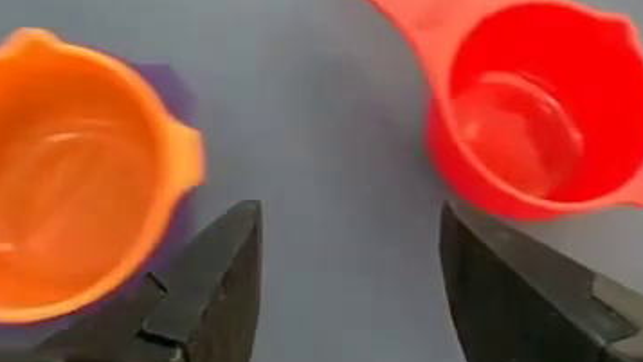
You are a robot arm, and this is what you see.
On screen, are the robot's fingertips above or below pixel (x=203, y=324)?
Above.
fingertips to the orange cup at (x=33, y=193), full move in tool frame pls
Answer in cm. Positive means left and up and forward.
[10.3, -3.2, 8.3]
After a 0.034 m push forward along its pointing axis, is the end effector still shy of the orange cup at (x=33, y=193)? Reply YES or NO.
YES.
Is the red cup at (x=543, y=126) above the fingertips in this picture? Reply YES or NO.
YES.
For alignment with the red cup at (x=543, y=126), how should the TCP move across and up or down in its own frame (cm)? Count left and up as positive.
[-8.2, -2.2]
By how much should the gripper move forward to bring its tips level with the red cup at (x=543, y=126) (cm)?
12.2
